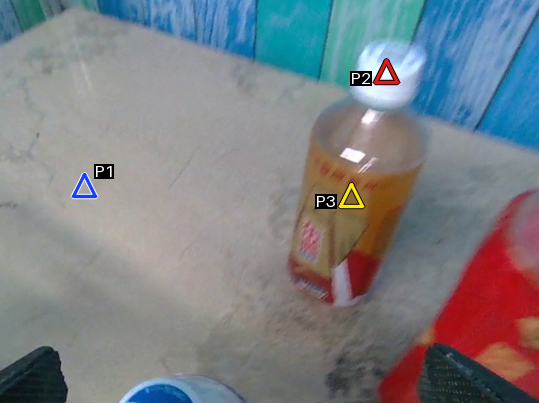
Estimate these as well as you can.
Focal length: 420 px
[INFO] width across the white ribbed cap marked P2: 3.1 centimeters.
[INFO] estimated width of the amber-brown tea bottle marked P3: 6.0 centimeters.
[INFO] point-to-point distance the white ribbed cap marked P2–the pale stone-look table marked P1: 30.6 centimeters.
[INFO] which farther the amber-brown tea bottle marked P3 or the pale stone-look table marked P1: The pale stone-look table.
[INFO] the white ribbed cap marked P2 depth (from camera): 19.3 centimeters.
